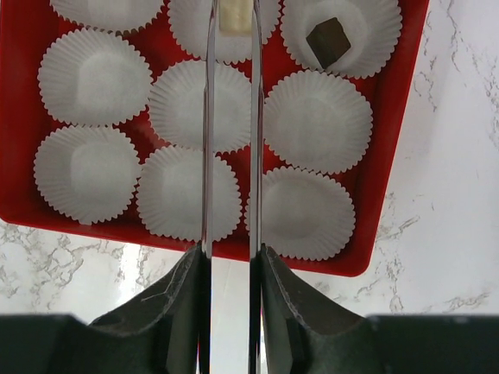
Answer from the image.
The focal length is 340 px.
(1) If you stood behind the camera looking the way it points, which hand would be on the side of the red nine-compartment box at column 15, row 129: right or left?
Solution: Left.
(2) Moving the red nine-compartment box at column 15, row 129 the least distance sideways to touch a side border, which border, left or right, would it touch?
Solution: Left.
